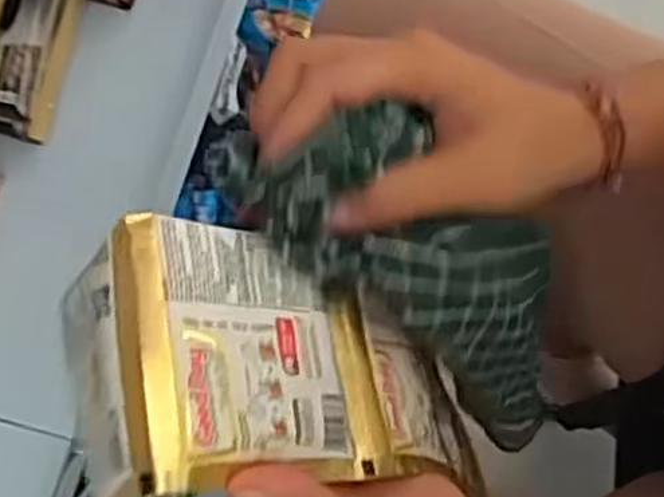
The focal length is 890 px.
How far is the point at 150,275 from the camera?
277mm

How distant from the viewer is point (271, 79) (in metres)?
0.33

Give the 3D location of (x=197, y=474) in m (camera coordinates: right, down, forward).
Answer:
(-0.038, 0.065, 0.255)

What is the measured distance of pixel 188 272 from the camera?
279 millimetres

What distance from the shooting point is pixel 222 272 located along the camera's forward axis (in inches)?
11.25

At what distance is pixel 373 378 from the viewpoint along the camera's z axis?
31.6cm

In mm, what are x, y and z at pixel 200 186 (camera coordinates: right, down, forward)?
(-118, -55, 829)

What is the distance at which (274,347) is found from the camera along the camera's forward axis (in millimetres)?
286

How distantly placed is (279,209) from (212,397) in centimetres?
6.6

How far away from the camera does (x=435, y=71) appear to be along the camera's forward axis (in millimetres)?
327

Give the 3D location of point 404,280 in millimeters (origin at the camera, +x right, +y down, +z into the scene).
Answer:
(26, 12, 311)

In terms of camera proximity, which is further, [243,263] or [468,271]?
[468,271]

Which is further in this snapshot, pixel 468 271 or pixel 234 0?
pixel 234 0

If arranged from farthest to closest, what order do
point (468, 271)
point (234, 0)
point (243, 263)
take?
point (234, 0) → point (468, 271) → point (243, 263)

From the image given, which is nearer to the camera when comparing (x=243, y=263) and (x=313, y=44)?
(x=243, y=263)

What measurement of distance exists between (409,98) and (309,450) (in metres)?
0.13

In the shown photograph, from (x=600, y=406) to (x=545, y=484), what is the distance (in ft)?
0.86

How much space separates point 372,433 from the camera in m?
0.30

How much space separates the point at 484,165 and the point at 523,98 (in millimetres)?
35

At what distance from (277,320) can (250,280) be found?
1.6 cm

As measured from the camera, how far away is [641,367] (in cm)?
54.8

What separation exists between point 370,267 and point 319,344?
0.03 metres

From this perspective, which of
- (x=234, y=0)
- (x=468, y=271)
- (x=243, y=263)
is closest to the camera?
(x=243, y=263)
